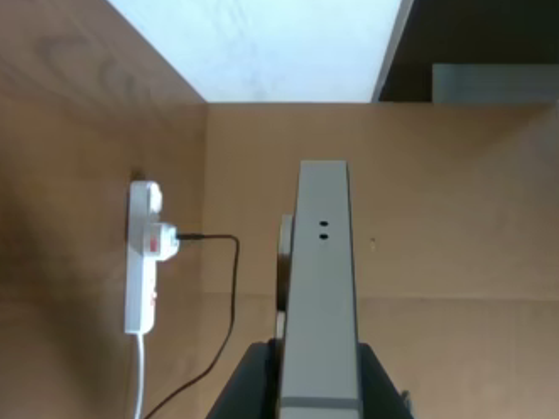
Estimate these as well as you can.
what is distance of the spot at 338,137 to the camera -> Depth: 116.8 cm.
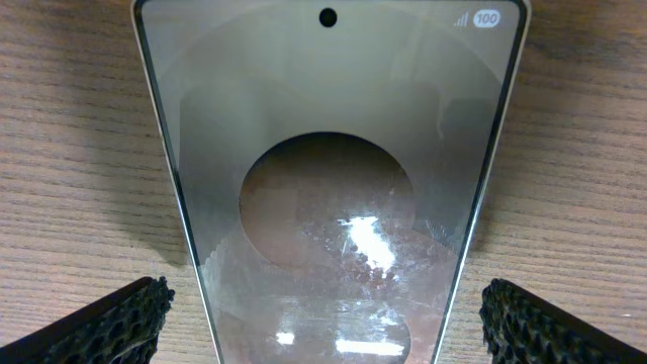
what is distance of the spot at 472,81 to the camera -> Depth: 7.6 cm.
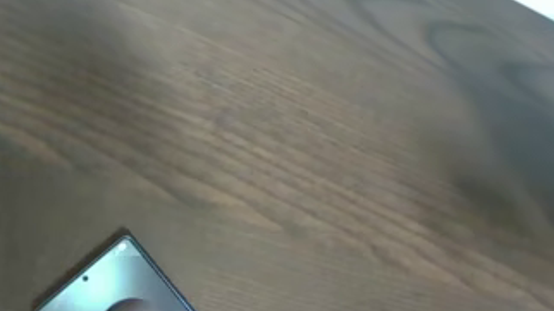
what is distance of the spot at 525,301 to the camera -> Depth: 52.3 cm.
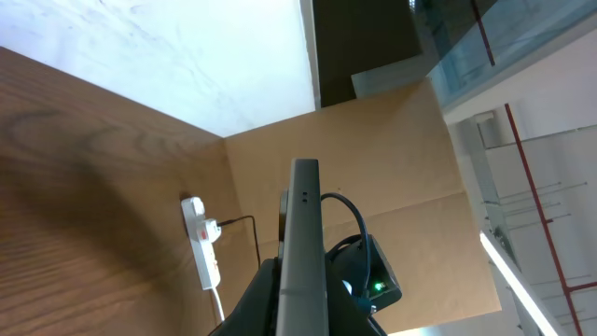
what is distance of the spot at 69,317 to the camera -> Depth: 34.6 cm.
